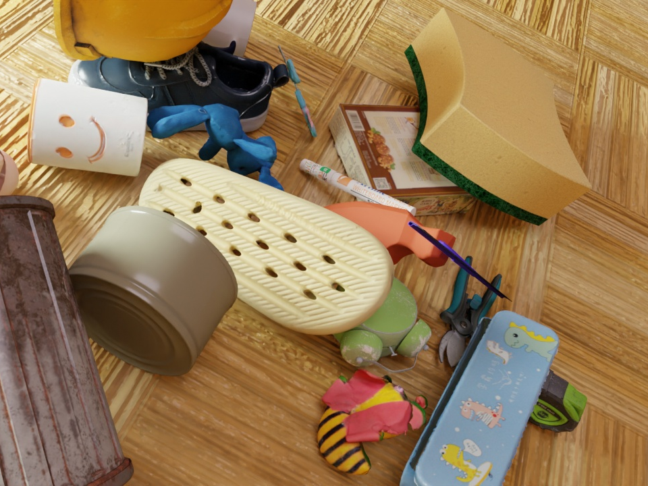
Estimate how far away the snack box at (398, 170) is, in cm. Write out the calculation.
Edge pixels: (338, 106), (474, 200)
True size across the line of sight ~ 19.9 cm
Apparent size = sqrt((474 - 338)**2 + (200 - 106)**2) = 165 px
Focal length ~ 620 px
Distance = focal length * true size / apparent size = 620 * 19.9 / 165 = 74.8 cm
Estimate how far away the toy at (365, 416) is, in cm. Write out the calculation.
Edge pixels: (320, 420), (425, 420)
True size across the line of sight ~ 9.2 cm
Apparent size = 425 - 320 = 105 px
Distance = focal length * true size / apparent size = 620 * 9.2 / 105 = 54.3 cm
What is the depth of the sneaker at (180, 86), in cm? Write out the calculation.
Edge pixels: (74, 62), (269, 107)
True size across the line of sight ~ 22.0 cm
Apparent size = sqrt((269 - 74)**2 + (107 - 62)**2) = 200 px
Distance = focal length * true size / apparent size = 620 * 22.0 / 200 = 68.2 cm
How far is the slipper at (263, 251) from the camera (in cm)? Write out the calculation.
Edge pixels: (142, 185), (382, 304)
True size across the line of sight ~ 25.7 cm
Apparent size = sqrt((382 - 142)**2 + (304 - 185)**2) = 268 px
Distance = focal length * true size / apparent size = 620 * 25.7 / 268 = 59.5 cm
